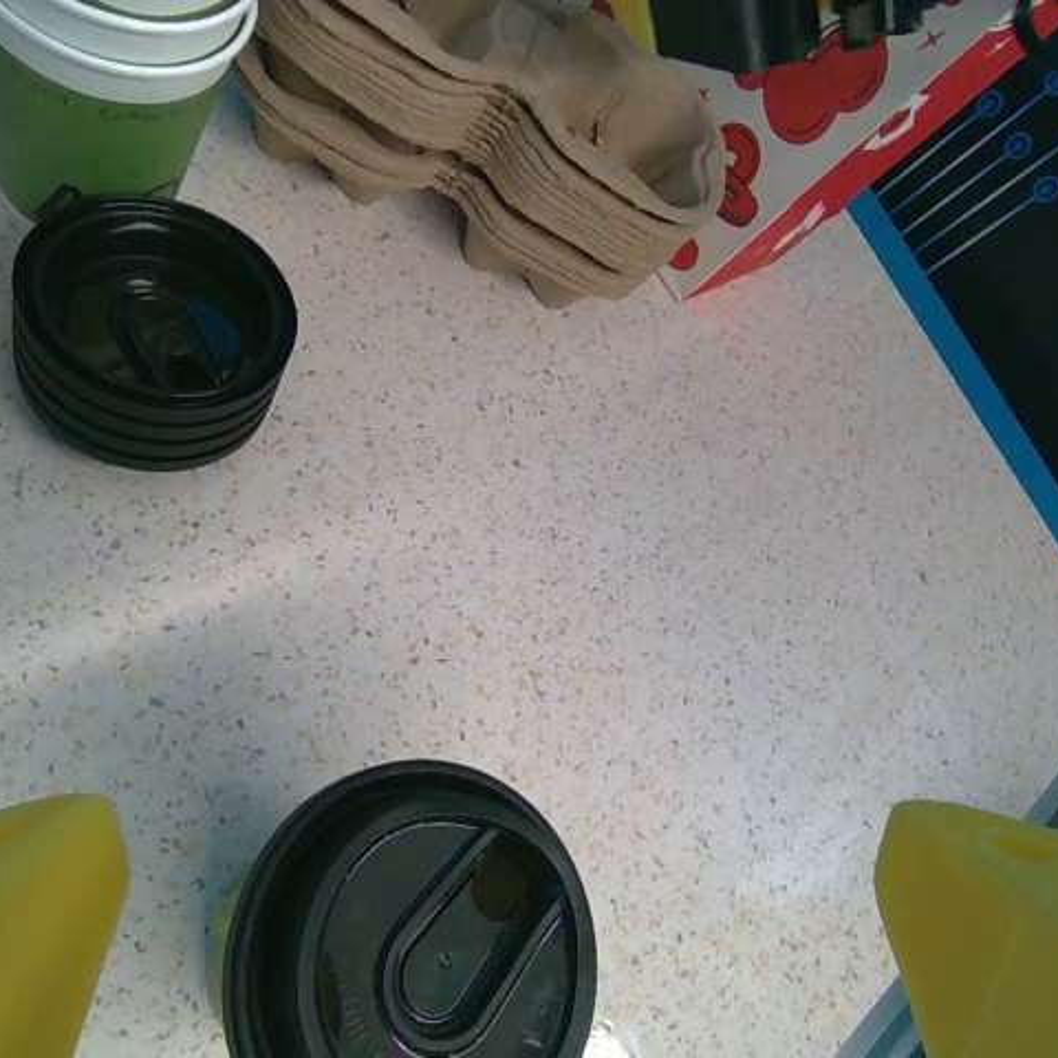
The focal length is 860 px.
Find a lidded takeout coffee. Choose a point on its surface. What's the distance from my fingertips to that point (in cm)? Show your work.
Where the fingertips would meet: pixel (498, 843), depth ≈ 9.3 cm
Lidded takeout coffee: pixel (411, 922), depth ≈ 18.3 cm
Forward = object depth − fingertip depth = 18.3 − 9.3 = 9.0 cm
Right of the fingertips ≈ -1.8 cm
Down from the fingertips ≈ 5.0 cm
Distance = √(forward² + right² + down²) = √(9.0² + (-1.8)² + 5.0²) = 10.5 cm
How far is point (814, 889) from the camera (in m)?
0.386
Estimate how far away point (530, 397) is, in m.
0.419
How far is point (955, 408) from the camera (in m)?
0.599
